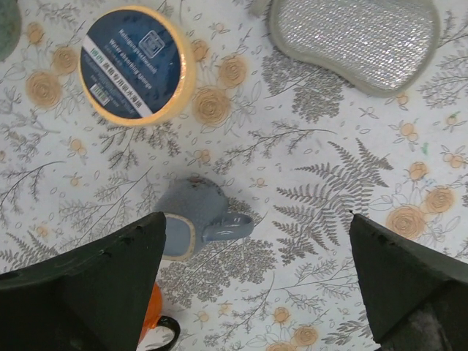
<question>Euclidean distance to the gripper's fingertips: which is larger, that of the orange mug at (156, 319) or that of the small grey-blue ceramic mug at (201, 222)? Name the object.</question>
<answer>orange mug</answer>
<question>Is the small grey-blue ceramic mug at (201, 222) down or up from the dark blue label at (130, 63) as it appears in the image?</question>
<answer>down</answer>
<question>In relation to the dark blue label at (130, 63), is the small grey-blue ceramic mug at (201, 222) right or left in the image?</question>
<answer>right</answer>
